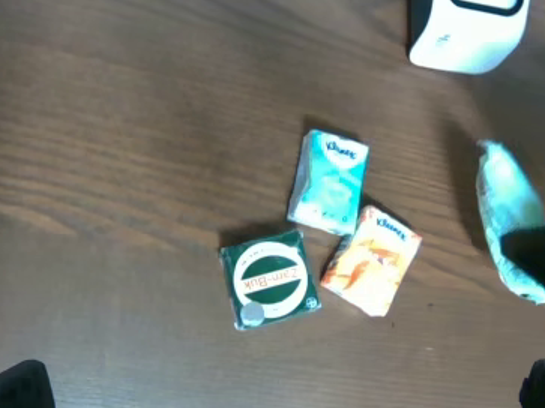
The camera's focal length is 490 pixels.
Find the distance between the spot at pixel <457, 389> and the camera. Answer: 39.6 centimeters.
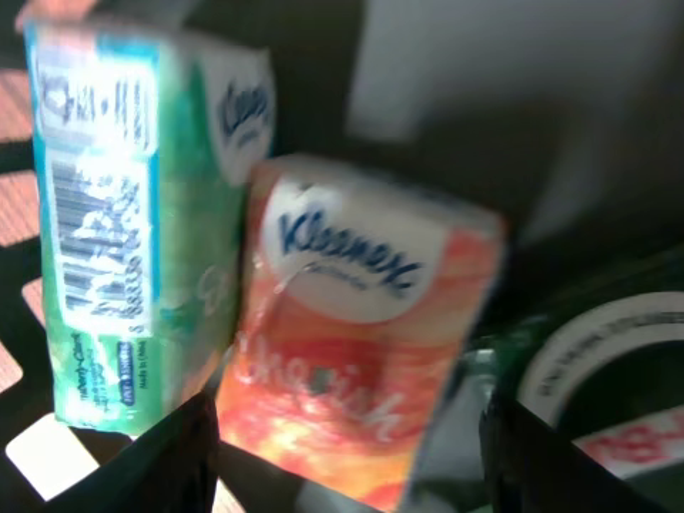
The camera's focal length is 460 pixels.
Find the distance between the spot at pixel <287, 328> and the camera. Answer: 9.6 centimeters.
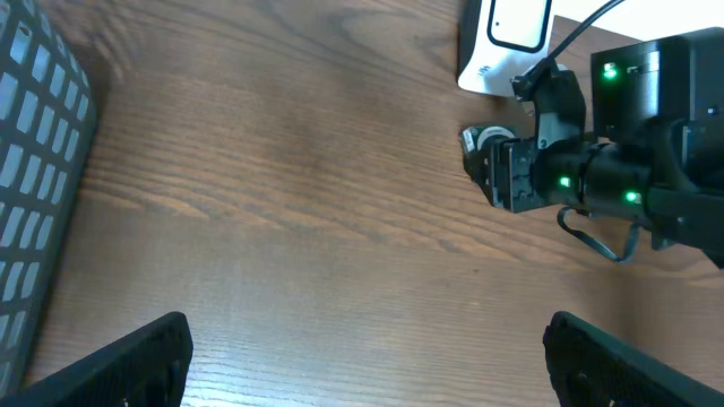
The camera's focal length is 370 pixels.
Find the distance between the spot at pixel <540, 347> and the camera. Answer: 41.4 centimeters.
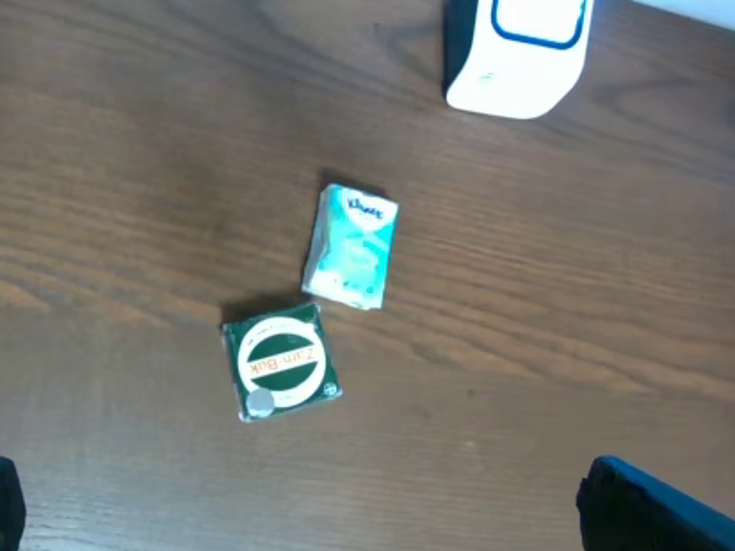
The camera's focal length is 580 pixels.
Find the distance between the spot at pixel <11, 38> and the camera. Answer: 36.5 centimeters.
